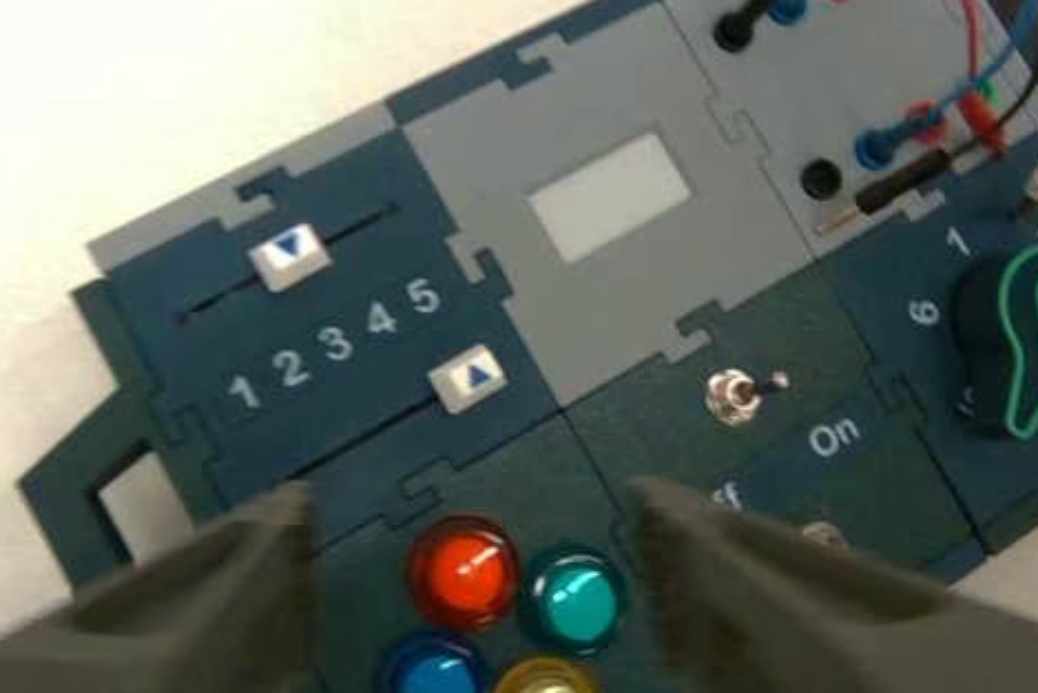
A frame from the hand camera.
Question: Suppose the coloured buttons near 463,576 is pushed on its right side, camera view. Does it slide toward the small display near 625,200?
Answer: No.

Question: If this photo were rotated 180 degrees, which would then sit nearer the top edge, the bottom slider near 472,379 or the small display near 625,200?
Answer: The bottom slider.

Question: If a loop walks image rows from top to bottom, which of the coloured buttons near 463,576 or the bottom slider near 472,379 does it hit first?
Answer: The bottom slider.

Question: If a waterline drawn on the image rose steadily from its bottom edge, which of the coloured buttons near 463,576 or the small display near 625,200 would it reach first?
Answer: The coloured buttons.

